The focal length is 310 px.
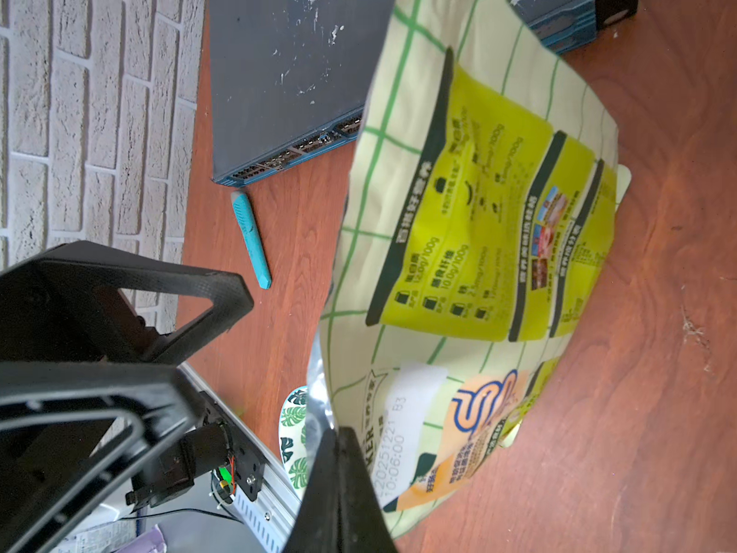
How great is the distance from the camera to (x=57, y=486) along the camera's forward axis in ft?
0.27

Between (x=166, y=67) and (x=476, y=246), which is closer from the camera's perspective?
(x=476, y=246)

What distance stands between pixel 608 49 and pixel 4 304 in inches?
13.74

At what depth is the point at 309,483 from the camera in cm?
7.2

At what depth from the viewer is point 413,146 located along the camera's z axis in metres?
0.08

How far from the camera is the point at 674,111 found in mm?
206

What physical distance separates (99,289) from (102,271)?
1.1 cm

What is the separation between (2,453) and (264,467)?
42.8cm

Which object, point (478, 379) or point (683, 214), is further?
point (683, 214)

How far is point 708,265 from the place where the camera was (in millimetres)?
199

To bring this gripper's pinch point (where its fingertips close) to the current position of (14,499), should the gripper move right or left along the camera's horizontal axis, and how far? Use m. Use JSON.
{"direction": "left", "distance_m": 0.090}

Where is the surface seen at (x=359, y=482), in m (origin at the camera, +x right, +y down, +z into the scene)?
(-0.003, 0.044, 0.072)

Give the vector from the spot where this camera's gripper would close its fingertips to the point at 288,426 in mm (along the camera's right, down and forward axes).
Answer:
(-83, 108, 249)

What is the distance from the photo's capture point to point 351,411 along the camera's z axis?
92 mm

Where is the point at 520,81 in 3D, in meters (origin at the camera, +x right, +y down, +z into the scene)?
(0.052, -0.062, 0.110)

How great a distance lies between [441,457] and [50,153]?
27.52 inches

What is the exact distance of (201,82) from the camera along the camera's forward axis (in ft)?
1.84

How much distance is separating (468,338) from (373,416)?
0.159 feet

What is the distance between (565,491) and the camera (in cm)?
23.9

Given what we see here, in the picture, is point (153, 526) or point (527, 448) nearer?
point (527, 448)

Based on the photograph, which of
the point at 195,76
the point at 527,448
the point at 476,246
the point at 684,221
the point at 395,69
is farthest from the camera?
the point at 195,76

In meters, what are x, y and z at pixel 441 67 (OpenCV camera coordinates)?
(0.019, -0.051, 0.083)

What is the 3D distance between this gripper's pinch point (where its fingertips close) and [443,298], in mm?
56

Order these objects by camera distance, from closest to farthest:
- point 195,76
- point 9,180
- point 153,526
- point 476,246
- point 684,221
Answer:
1. point 476,246
2. point 684,221
3. point 9,180
4. point 195,76
5. point 153,526

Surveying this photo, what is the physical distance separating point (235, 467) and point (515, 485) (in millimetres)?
409

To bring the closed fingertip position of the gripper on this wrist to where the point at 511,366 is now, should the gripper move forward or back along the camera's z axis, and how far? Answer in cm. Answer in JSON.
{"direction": "forward", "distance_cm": 6.0}

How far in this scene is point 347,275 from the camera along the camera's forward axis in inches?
3.29
